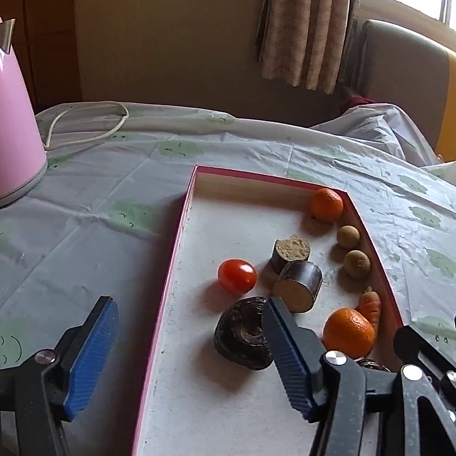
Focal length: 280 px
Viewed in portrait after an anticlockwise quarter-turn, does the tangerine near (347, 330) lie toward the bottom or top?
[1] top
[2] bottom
[1]
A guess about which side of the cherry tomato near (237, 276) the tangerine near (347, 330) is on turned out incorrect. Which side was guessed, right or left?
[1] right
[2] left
[2]
